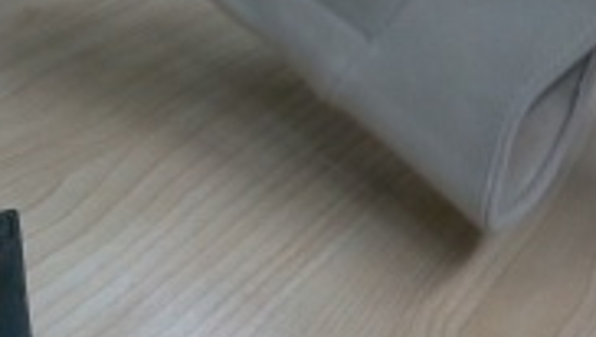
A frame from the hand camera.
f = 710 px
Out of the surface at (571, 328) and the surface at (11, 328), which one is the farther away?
The surface at (571, 328) is the farther one.
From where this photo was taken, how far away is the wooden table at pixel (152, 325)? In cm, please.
I'd estimate 17.6 cm.
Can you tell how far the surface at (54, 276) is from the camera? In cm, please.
Around 18.4 cm.
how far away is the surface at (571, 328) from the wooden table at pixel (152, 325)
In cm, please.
11.3 cm
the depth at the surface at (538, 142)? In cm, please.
The camera is 19.3 cm from the surface at (538, 142).
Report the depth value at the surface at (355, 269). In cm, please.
Its depth is about 20.1 cm.
